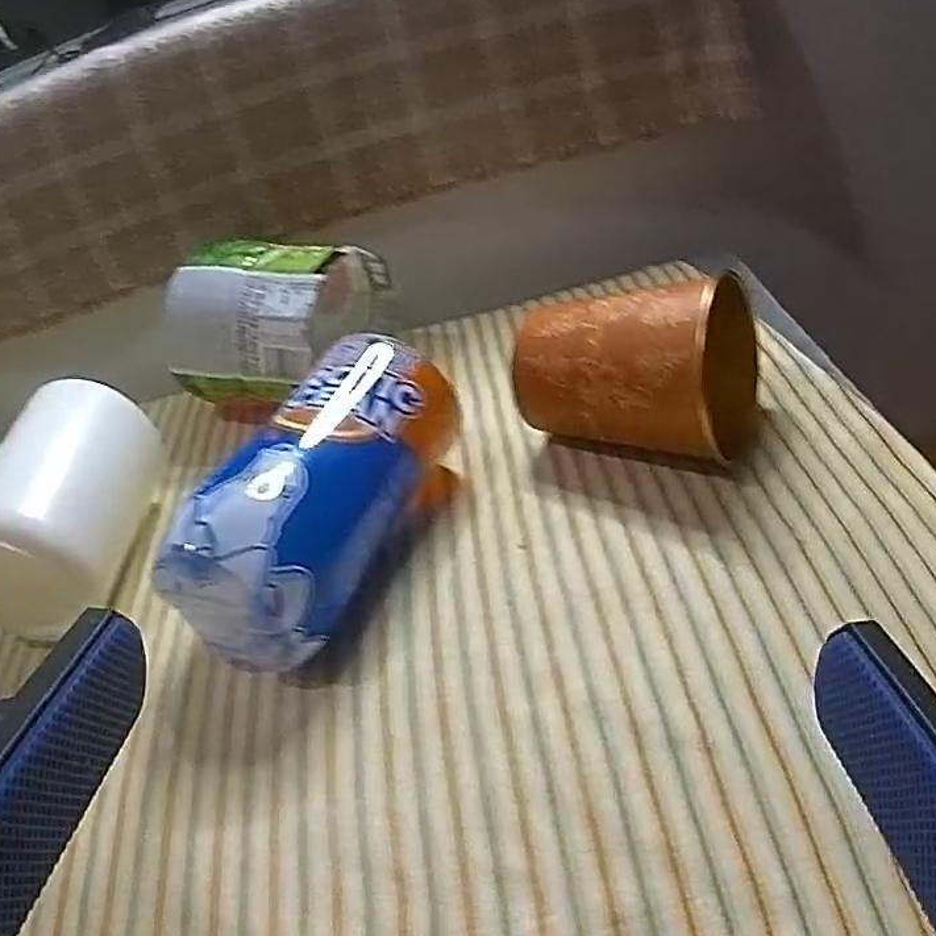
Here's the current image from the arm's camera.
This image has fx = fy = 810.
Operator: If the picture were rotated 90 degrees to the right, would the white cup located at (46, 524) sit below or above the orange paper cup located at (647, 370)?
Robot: Above
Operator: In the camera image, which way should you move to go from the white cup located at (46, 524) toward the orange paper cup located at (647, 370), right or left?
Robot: Right
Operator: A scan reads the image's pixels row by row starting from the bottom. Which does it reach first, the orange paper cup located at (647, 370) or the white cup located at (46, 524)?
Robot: The white cup
